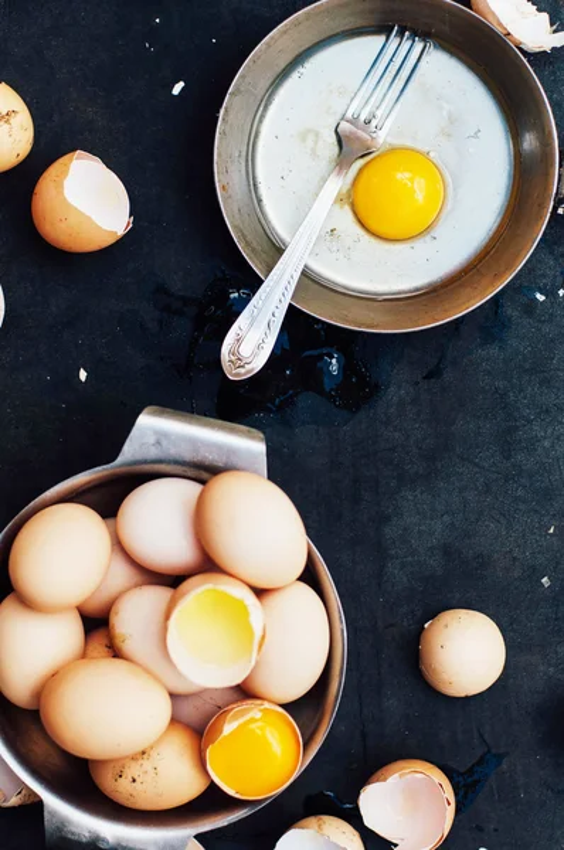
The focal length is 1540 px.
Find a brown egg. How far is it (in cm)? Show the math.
Position in the image: (104, 709)
Endpoints: (40, 706), (170, 711)
Apparent span = √((170 − 40)² + (711 − 706)²) = 130 px
Actual span ≈ 5.2 cm
Depth = focal length × actual span / apparent span = 1540 × 5.2 / 130 = 61.6 cm
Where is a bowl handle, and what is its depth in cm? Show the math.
Position in the image: (193, 442)
Endpoints: (128, 437), (265, 451)
Apparent span = √((265 − 128)² + (451 − 437)²) = 138 px
Actual span ≈ 5.9 cm
Depth = focal length × actual span / apparent span = 1540 × 5.9 / 138 = 65.8 cm
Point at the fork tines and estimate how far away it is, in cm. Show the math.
Position in the image: (388, 78)
Endpoints: (363, 122), (415, 33)
Apparent span = √((415 − 363)² + (122 − 33)²) = 103 px
Actual span ≈ 4.9 cm
Depth = focal length × actual span / apparent span = 1540 × 4.9 / 103 = 73.3 cm
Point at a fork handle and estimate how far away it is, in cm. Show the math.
Position in the image: (278, 288)
Endpoints: (233, 378), (349, 152)
Apparent span = √((349 − 233)² + (378 − 152)²) = 254 px
Actual span ≈ 11.6 cm
Depth = focal length × actual span / apparent span = 1540 × 11.6 / 254 = 70.3 cm
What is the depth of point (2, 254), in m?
0.73
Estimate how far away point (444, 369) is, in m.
0.74
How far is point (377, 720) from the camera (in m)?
0.73
